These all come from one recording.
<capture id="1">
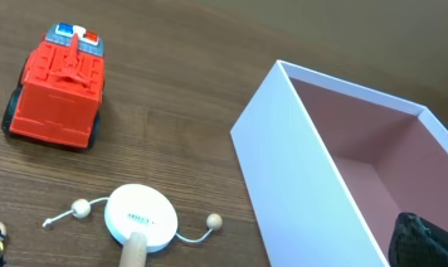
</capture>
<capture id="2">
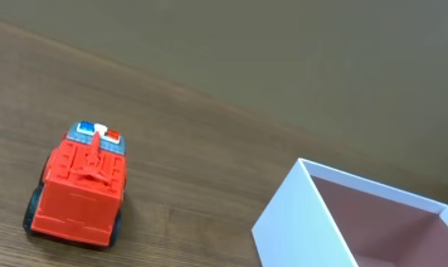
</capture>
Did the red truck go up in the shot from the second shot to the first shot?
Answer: Yes.
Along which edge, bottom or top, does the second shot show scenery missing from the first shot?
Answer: Top.
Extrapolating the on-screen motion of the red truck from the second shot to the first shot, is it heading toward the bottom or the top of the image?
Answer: The top.
